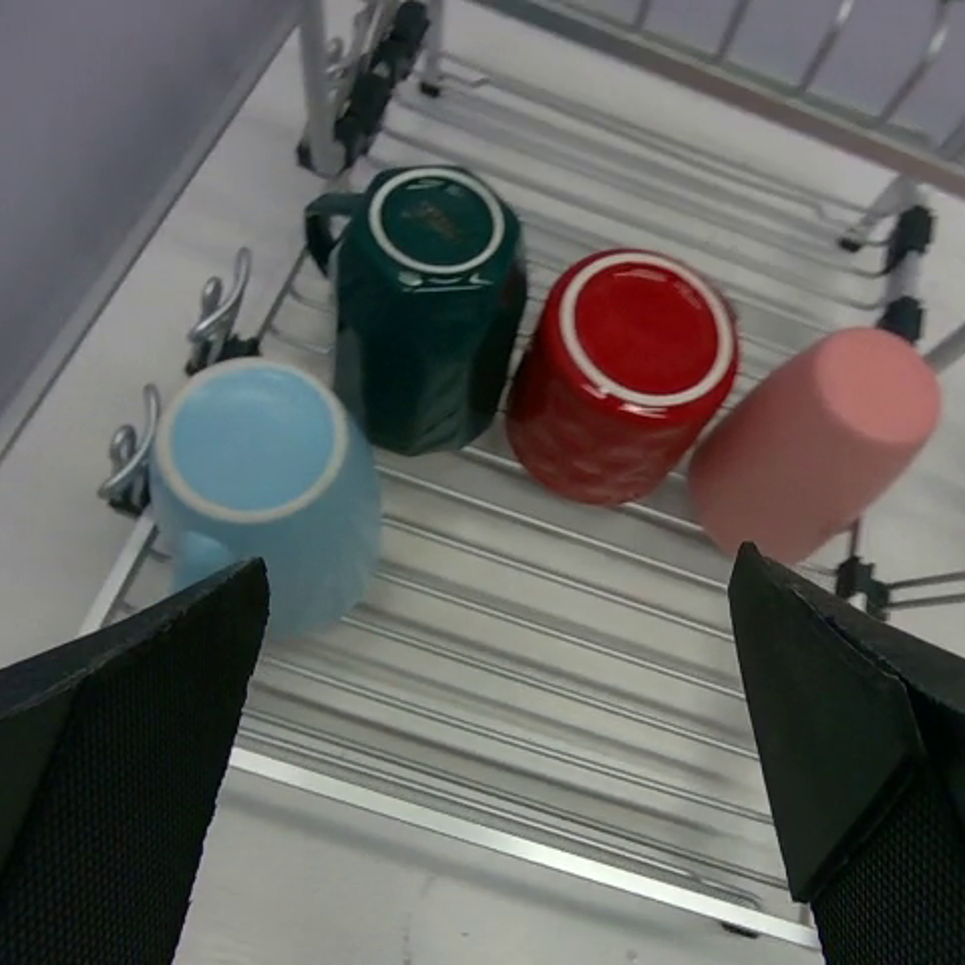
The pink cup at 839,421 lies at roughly 28.4 cm from the camera.
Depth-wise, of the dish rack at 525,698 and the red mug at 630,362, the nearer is the red mug.
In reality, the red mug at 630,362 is 7.4 cm wide.
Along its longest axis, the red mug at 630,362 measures 11.1 cm.
